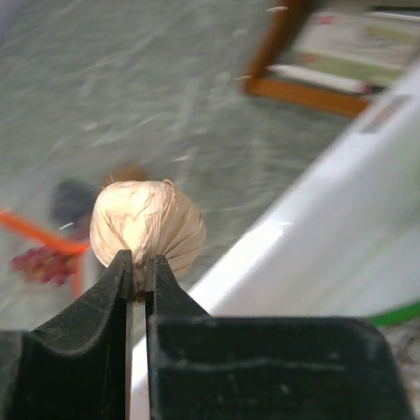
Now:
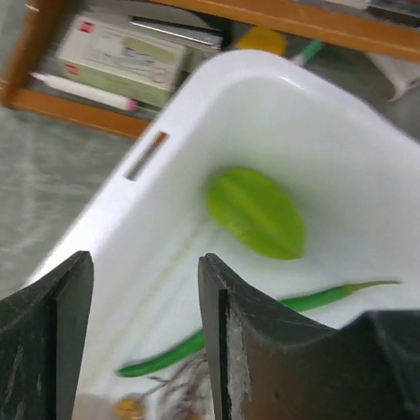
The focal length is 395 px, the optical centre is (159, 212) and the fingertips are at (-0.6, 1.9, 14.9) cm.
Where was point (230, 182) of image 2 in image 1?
out of view
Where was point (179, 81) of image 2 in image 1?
[414, 58]
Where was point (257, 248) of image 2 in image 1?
out of view
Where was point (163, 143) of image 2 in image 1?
[403, 106]
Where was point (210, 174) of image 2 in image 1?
out of view
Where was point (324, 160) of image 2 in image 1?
out of view
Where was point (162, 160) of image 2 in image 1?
[403, 118]
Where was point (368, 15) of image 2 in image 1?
out of view
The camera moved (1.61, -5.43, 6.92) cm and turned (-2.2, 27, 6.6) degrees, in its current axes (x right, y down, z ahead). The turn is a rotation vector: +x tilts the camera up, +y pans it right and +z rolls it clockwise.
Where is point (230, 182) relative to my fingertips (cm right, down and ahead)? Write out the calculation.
Match in image 1: out of view, so can't triangulate
Depth ≈ 33.6 cm
Right of the camera = (x - centre x) · depth / focal length = (230 - 159) · 33.6 / 395 = 6.0 cm
Down from the camera = (y - centre y) · depth / focal length = (182 - 212) · 33.6 / 395 = -2.6 cm
From the fingertips = (right, down, depth) - fingertips = (6.0, -2.6, 33.6) - (-0.6, 1.9, 14.9) = (6.6, -4.5, 18.7) cm
If I closed now, would that point be between the fingertips? no
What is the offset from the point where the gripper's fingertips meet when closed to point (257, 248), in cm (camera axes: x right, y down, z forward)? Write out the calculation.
Match in image 1: out of view, so can't triangulate
Depth ≈ 33.6 cm
Right of the camera = (x - centre x) · depth / focal length = (257 - 159) · 33.6 / 395 = 8.3 cm
Down from the camera = (y - centre y) · depth / focal length = (248 - 212) · 33.6 / 395 = 3.1 cm
From the fingertips = (right, down, depth) - fingertips = (8.3, 3.1, 33.6) - (-0.6, 1.9, 14.9) = (8.9, 1.2, 18.7) cm
If I closed now, would that point be between the fingertips? no
